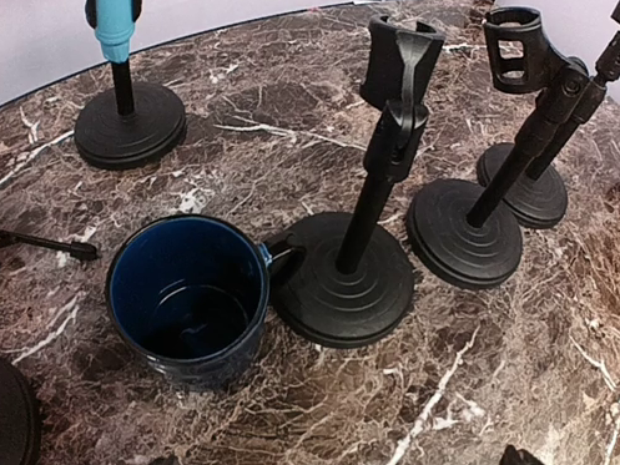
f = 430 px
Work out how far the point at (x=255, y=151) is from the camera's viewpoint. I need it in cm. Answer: 39.0 cm.
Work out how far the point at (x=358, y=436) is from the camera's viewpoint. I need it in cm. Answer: 26.2 cm.
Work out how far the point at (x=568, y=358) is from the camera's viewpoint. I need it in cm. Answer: 31.3 cm.
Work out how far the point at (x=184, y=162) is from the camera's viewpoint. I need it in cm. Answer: 37.2 cm.
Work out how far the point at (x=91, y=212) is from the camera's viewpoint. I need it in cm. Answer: 33.1 cm.
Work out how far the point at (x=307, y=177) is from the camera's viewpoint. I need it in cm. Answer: 38.0 cm.
